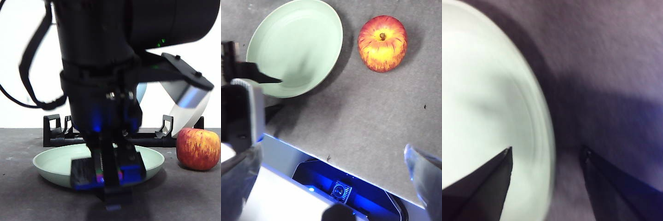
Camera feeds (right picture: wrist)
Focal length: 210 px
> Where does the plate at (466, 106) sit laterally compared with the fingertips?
Roughly 67mm left for the plate at (466, 106).
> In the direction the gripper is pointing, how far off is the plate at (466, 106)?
Looks like 50mm.
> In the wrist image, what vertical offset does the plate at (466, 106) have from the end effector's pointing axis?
Shift 14mm up to line up.
